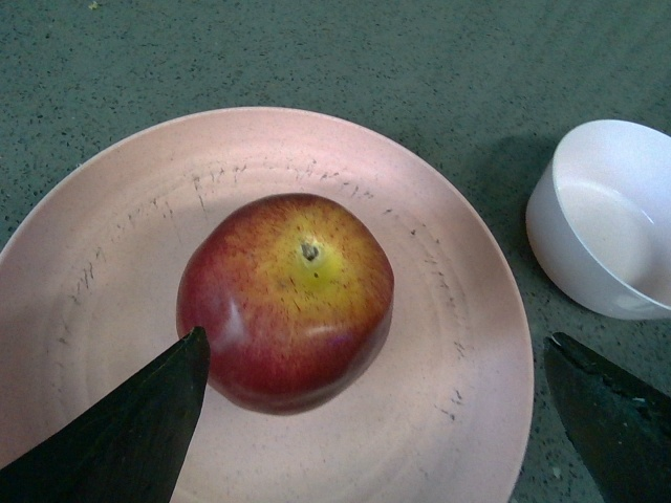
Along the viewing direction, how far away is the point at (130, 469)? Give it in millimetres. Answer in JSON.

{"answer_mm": 71}

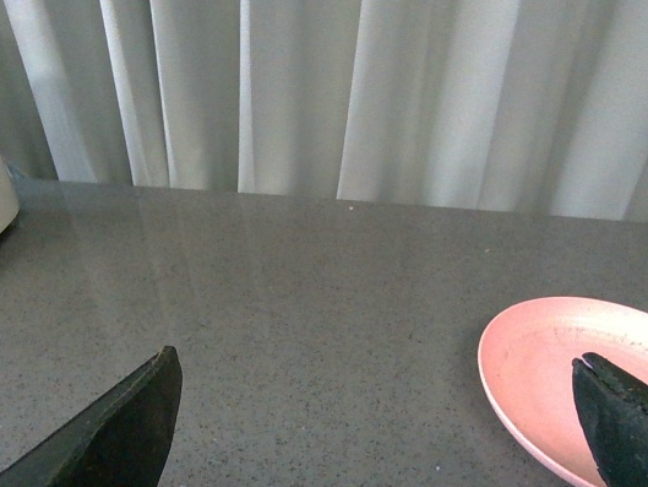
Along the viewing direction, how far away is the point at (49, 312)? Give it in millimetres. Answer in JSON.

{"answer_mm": 512}

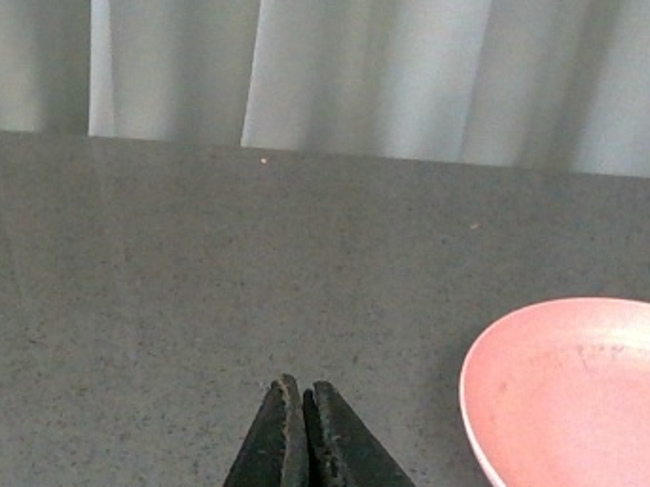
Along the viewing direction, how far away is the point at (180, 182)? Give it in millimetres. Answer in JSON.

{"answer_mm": 688}

